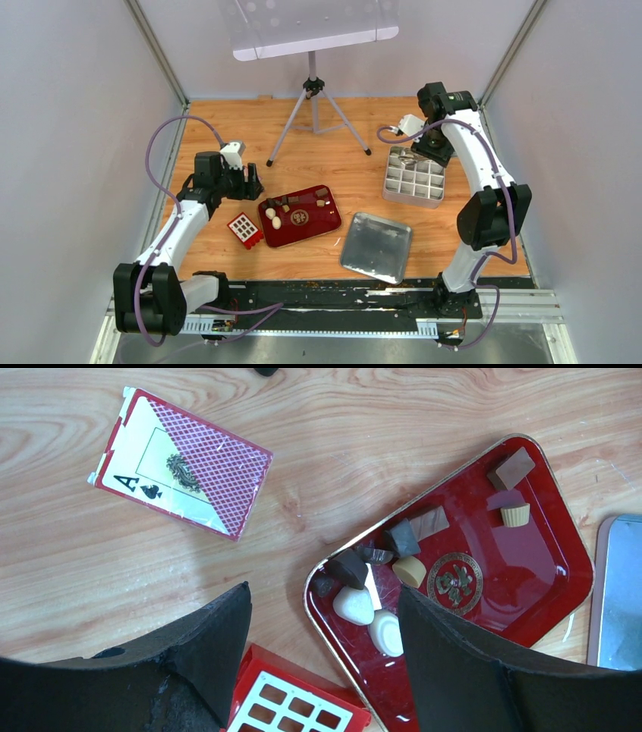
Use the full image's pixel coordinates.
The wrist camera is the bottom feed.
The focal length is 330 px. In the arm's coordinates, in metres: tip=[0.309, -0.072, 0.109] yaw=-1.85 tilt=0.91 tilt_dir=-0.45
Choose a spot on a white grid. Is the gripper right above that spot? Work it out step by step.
White grid: at (291, 709)
Spot straight below the gripper: (294, 576)
Error right in the image ≈ -0.004 m
Error up in the image ≈ -0.087 m
Image right, in the arm's axes = (cos(yaw), sin(yaw)) = (cos(-1.85), sin(-1.85)) = (-0.276, -0.961)
Image up, in the arm's axes = (-sin(yaw), cos(yaw)) = (0.961, -0.276)
Move = error right * image right + error up * image up = -0.004 * (-0.276, -0.961) + (-0.087) * (0.961, -0.276) = (-0.083, 0.028) m
New position = tip + move = (0.309, -0.072) + (-0.083, 0.028) = (0.226, -0.044) m
Distance to move = sqrt((-0.083)^2 + 0.028^2) = 0.088 m
Lined up (within 0.02 m)? 0.088 >= 0.02, so no
